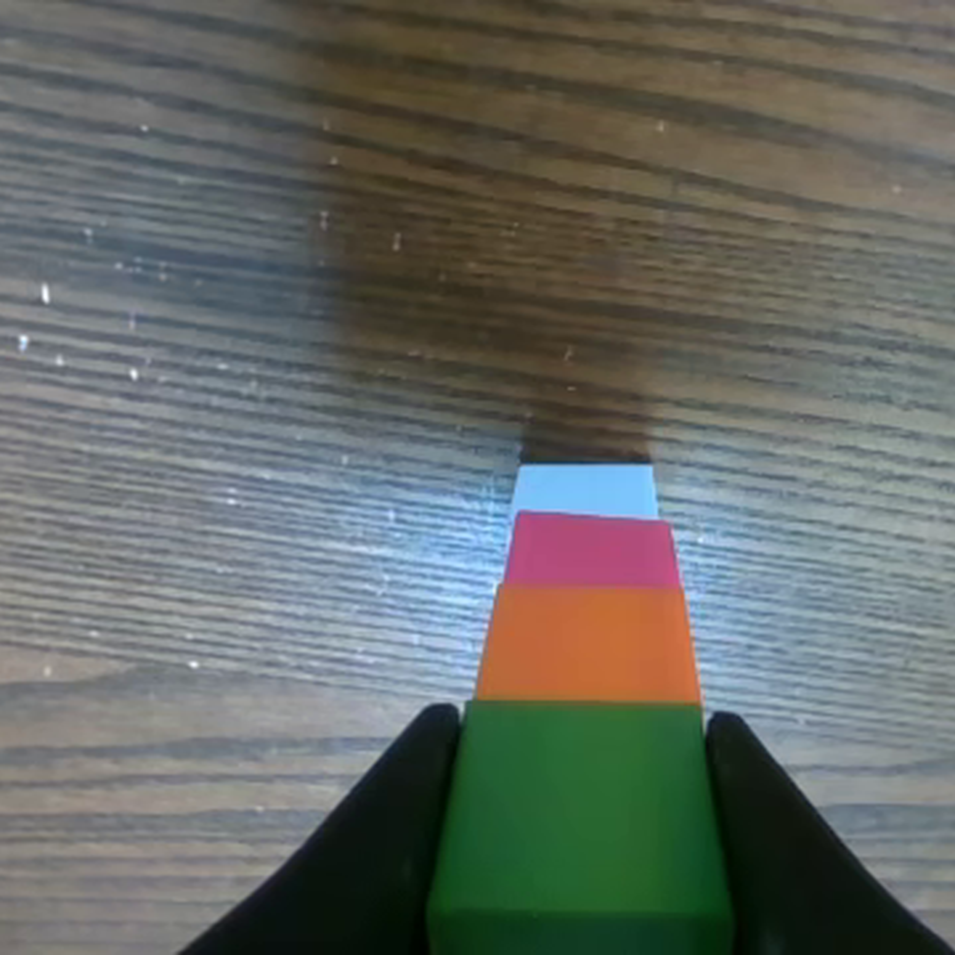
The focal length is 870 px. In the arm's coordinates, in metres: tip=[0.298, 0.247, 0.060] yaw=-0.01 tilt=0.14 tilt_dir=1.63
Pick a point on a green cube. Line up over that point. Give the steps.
Green cube: pixel (579, 828)
Spot straight below the gripper: (586, 505)
Gap right in the image ≈ 0.000 m
Gap up in the image ≈ 0.006 m (measured parallel to the ground, though from here the point appears below the landing spot)
Image right, in the arm's axes = (cos(yaw), sin(yaw)) = (cos(-0.01), sin(-0.01)) = (1.000, -0.010)
Image up, in the arm's axes = (-sin(yaw), cos(yaw)) = (0.010, 1.000)
Move = gap right · image right + gap up · image up = 0.000 · (1.000, -0.010) + 0.006 · (0.010, 1.000) = (0.000, 0.006) m
New position = tip + move = (0.298, 0.247) + (0.000, 0.006) = (0.298, 0.253) m
Length of the move = √(0.000² + 0.006²) = 0.006 m
Lined up before moving (within 0.02 m)? 0.006 < 0.02, so yes
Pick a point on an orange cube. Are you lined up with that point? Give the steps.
Orange cube: pixel (587, 643)
Spot straight below the gripper: (586, 505)
Gap right in the image ≈ 0.001 m
Gap up in the image ≈ 0.009 m (measured parallel to the ground, though from here the point appears below the landing spot)
Image right, in the arm's axes = (cos(yaw), sin(yaw)) = (cos(-0.01), sin(-0.01)) = (1.000, -0.010)
Image up, in the arm's axes = (-sin(yaw), cos(yaw)) = (0.010, 1.000)
Move = gap right · image right + gap up · image up = 0.001 · (1.000, -0.010) + 0.009 · (0.010, 1.000) = (0.001, 0.009) m
New position = tip + move = (0.298, 0.247) + (0.001, 0.009) = (0.299, 0.256) m
Length of the move = √(0.001² + 0.009²) = 0.009 m
Lined up (within 0.02 m)? 0.009 < 0.02, so yes
